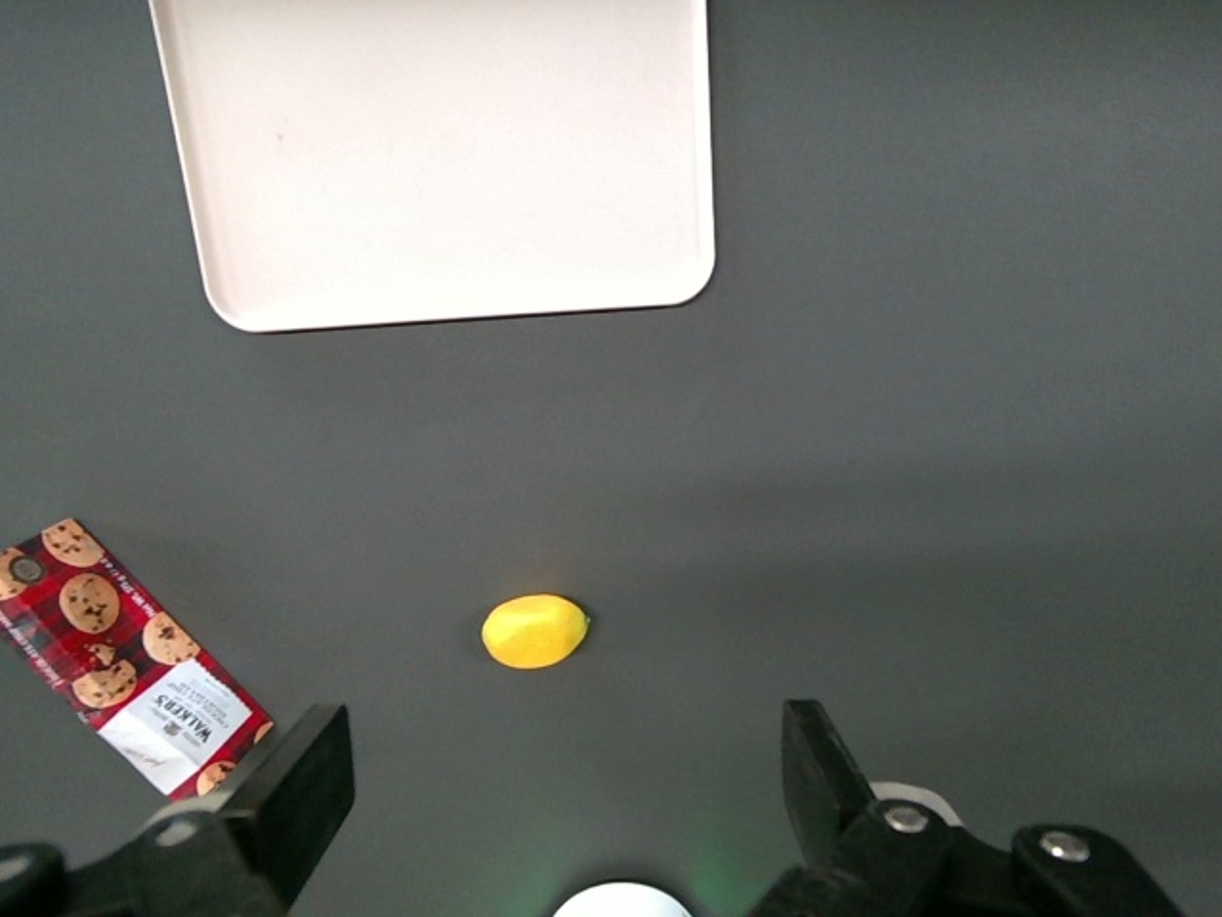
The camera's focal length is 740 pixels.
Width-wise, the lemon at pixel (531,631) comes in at 57 mm.
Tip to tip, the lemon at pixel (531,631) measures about 83 mm.
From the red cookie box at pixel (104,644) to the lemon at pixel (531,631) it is 334 mm.
